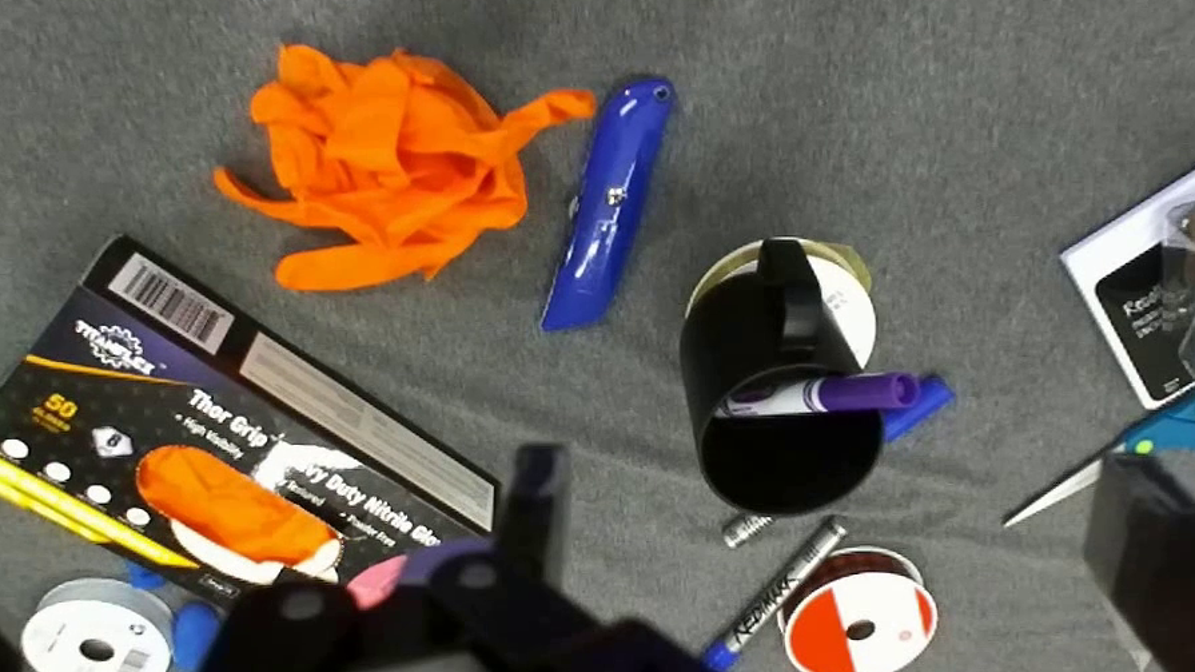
In reality, the blue box cutter @ (610, 209) is 1.3 inches wide.
In terms of distance to the camera, between the purple cap @ (863, 393) and the blue box cutter @ (610, 209) the larger belongs to the blue box cutter.
Physically, the blue box cutter @ (610, 209) is about 5.2 inches in length.
